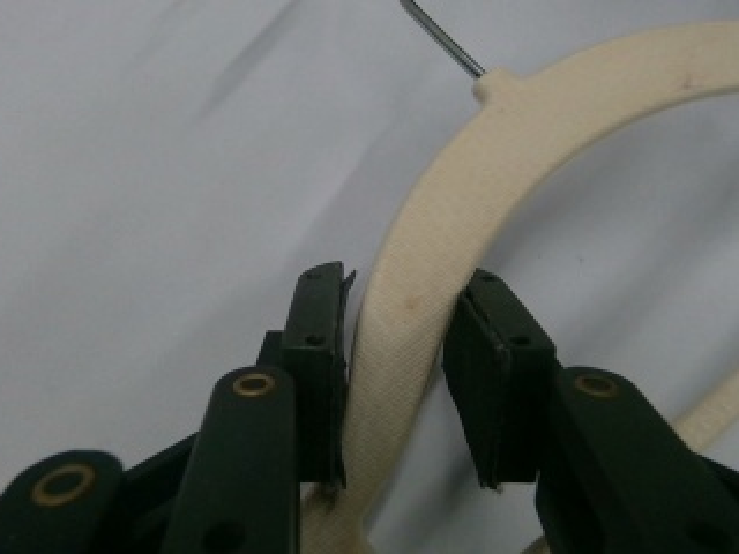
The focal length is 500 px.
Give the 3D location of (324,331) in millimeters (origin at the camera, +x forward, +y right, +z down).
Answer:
(76, -7, 8)

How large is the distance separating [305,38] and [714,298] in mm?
127

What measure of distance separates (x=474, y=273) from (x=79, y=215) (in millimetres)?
98

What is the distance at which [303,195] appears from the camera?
0.416 feet

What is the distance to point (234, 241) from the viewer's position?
0.400ft

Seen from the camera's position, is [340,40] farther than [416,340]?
Yes

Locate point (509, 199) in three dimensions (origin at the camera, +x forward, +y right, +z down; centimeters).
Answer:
(8.6, 2.3, -1.3)

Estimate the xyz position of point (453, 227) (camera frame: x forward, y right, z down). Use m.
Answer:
(0.086, 0.014, -0.008)

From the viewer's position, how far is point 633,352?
0.382 ft

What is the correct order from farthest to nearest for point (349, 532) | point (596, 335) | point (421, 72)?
point (421, 72) > point (596, 335) > point (349, 532)

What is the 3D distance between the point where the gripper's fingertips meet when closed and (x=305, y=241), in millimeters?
27

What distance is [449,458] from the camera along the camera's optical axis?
10.6cm

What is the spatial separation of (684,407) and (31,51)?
0.191 metres

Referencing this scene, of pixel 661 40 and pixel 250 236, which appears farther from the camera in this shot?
pixel 250 236

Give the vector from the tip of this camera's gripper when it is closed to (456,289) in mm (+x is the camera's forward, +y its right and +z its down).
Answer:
(-28, 11, -5)

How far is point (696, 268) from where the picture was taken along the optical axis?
0.124 meters

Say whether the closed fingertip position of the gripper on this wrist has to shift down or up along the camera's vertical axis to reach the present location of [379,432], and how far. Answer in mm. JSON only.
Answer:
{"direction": "down", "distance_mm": 19}

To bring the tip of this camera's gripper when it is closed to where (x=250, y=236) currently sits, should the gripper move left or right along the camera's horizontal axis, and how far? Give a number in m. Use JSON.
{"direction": "left", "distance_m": 0.033}

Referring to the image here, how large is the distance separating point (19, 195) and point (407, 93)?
0.106m

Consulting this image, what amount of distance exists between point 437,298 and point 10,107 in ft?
0.429

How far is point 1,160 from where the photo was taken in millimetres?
127

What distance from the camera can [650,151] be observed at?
135 millimetres

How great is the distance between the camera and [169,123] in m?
0.133

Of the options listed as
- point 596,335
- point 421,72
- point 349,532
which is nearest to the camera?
point 349,532

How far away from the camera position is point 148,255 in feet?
0.393

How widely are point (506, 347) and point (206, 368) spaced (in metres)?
0.069

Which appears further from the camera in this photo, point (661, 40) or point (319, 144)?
point (319, 144)
